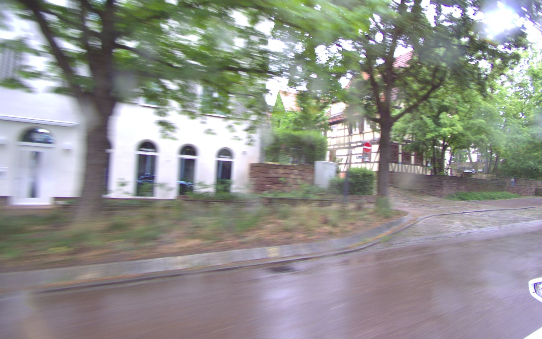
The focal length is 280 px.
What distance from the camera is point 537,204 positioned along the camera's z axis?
1593cm

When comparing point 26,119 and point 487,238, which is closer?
point 487,238

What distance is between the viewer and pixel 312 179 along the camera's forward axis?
49.3 feet

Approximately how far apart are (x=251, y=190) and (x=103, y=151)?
7.04 m

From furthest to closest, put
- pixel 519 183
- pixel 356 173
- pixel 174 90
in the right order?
pixel 519 183 > pixel 356 173 > pixel 174 90

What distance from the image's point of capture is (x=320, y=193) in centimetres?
1362

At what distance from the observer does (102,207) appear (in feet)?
19.9

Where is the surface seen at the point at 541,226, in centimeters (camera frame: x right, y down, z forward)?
(836, 164, 866)

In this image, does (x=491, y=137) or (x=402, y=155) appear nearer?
(x=491, y=137)

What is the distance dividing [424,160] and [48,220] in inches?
989

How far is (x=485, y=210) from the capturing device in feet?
40.2

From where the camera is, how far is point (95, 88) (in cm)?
595

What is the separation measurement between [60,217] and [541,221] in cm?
1409

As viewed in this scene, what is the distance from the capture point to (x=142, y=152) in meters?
12.1

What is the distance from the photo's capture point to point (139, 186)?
39.4 feet

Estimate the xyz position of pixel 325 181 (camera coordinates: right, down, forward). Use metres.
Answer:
(2.82, 0.53, 15.08)

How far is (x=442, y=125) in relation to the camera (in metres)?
16.0

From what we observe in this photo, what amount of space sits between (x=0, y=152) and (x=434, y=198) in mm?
20913

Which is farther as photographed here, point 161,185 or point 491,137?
point 491,137

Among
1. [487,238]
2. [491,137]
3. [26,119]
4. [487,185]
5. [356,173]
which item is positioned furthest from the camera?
[487,185]

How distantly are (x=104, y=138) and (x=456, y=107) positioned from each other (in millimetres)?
17836

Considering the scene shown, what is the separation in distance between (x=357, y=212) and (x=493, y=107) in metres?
15.0

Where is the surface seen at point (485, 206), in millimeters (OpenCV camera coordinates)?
(10615, 1655, 13912)
